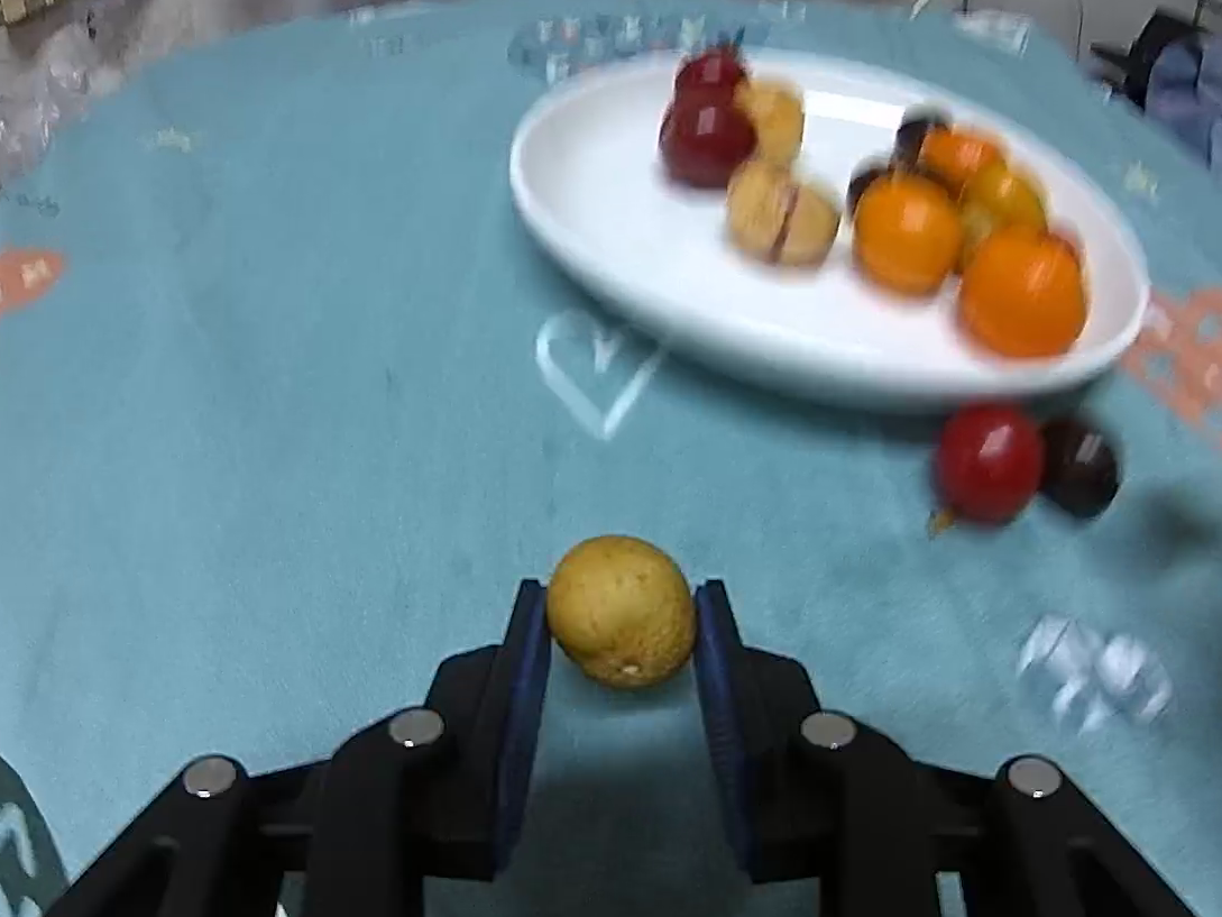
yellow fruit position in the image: (622, 626)
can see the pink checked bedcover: no
